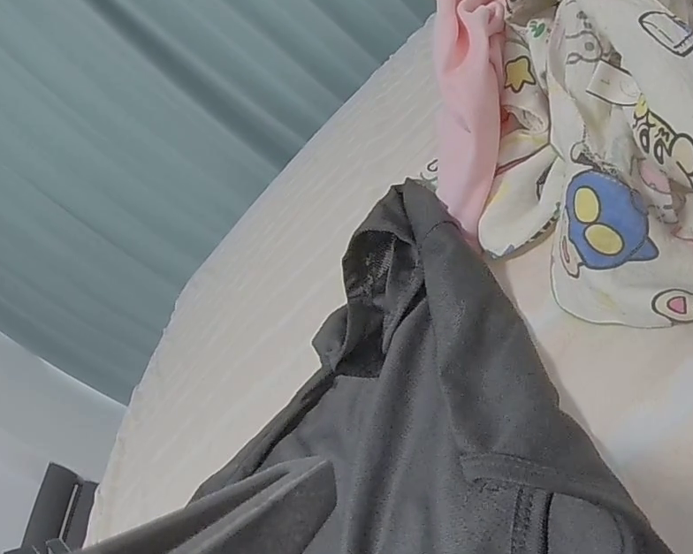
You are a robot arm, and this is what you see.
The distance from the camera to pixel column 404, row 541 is 7.3 inches.
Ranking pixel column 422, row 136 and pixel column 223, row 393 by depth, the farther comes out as pixel column 223, row 393.
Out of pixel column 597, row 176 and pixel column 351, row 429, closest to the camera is pixel column 597, row 176.
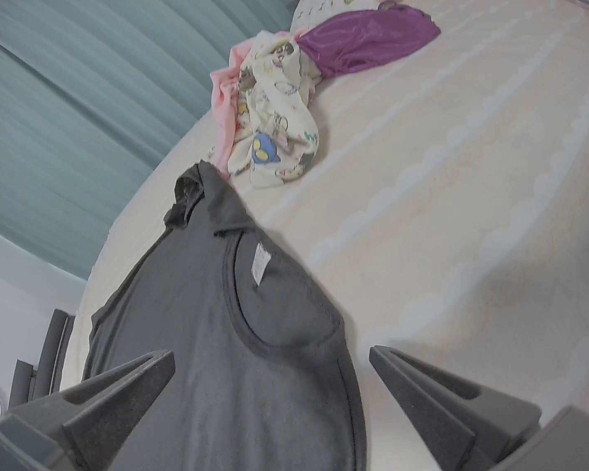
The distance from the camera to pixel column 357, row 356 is 4.3 inches.
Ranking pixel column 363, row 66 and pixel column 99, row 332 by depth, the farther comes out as pixel column 99, row 332.
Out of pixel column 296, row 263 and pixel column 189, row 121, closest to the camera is pixel column 296, row 263.
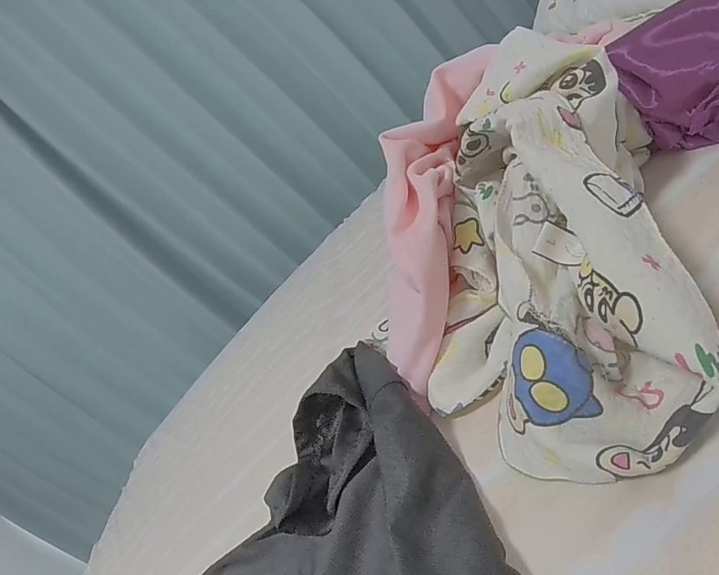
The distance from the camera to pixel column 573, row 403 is 5.8 inches.
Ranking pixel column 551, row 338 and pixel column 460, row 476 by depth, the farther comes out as pixel column 460, row 476.
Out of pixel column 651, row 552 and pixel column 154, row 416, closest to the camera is pixel column 651, row 552.
